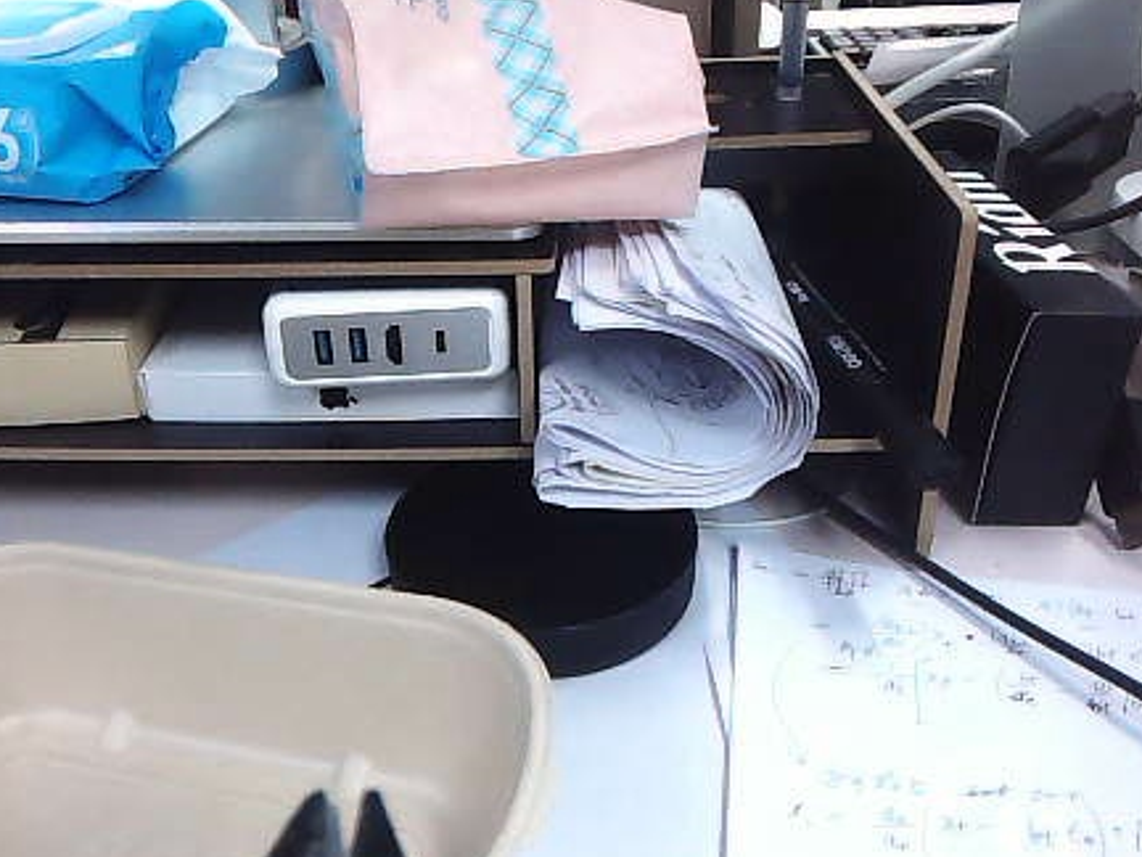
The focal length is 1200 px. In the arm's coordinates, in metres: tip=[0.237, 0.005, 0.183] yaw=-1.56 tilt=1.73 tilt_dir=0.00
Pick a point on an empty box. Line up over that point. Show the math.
Empty box: pixel (133, 572)
Where the gripper would land: below the picture
Gap right in the picture ≈ -0.091 m
Gap up in the picture ≈ 0.204 m
Picture right, in the arm's axes = (cos(yaw), sin(yaw)) = (cos(-1.56), sin(-1.56)) = (0.011, -1.000)
Picture up, in the arm's axes = (-sin(yaw), cos(yaw)) = (1.000, 0.011)
Move = gap right · picture right + gap up · picture up = -0.091 · (0.011, -1.000) + 0.204 · (1.000, 0.011) = (0.203, 0.093) m
New position = tip + move = (0.237, 0.005) + (0.203, 0.093) = (0.440, 0.098) m
Length of the move = √(0.203² + 0.093²) = 0.223 m
Lined up already (within 0.02 m)? 0.223 ≥ 0.02, so no
